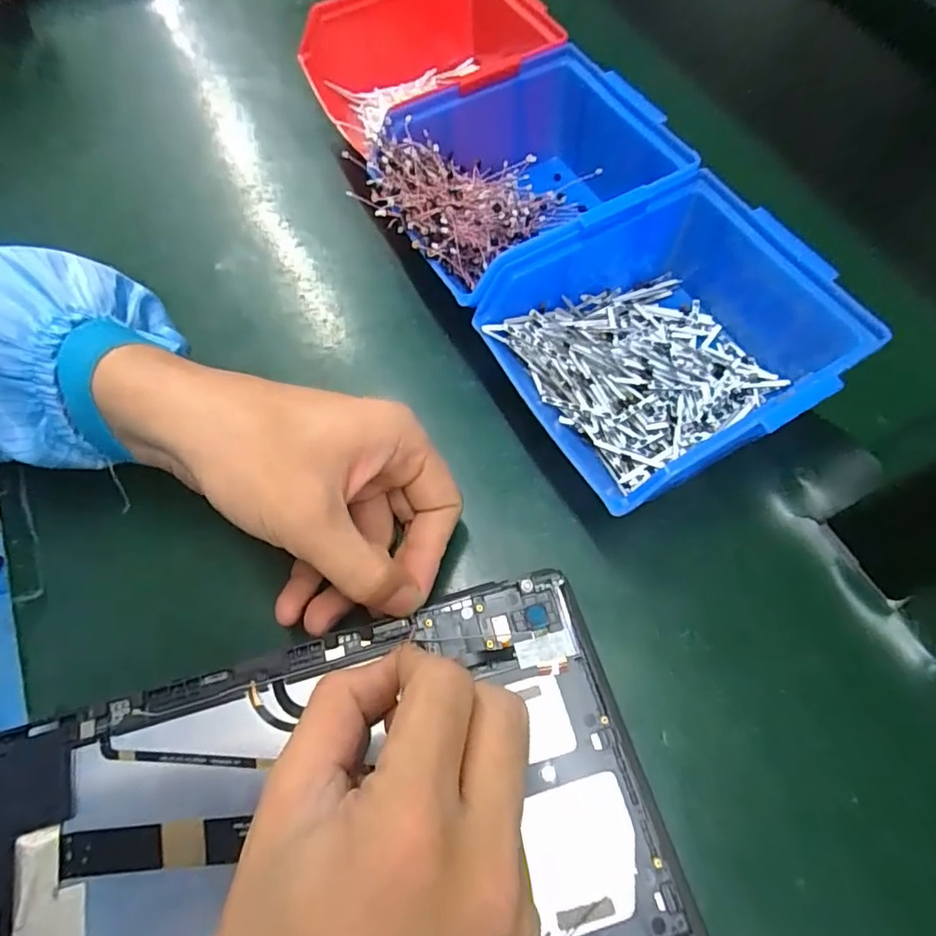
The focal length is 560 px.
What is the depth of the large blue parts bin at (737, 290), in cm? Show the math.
Edges: (534, 416), (814, 252)
Physical size ≈ 15.7 cm
Size in pixels = √((814 − 534)² + (416 − 252)²) = 324 px
Distance from the camera = focal length × physical size / size in pixels = 560 × 15.7 / 324 = 27.1 cm
